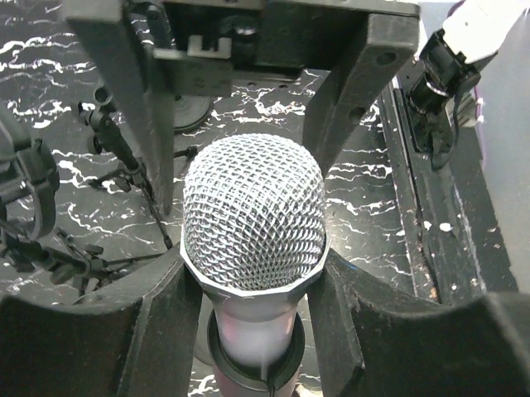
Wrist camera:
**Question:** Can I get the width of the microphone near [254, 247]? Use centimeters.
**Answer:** 4.7 cm

